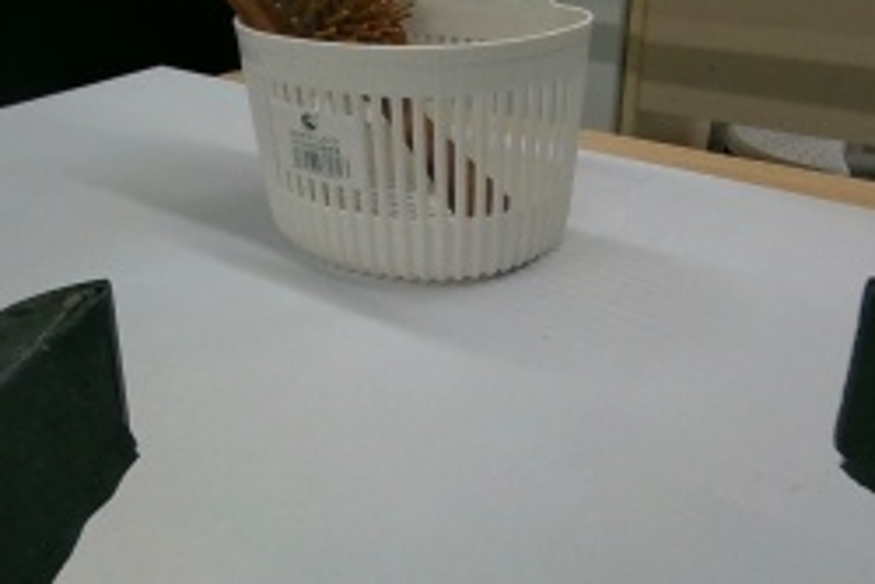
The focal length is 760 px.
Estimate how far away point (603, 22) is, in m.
1.456
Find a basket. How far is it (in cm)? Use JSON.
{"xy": [418, 131], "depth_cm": 28.9}
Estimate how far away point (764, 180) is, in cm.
47.1
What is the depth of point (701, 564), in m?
0.195
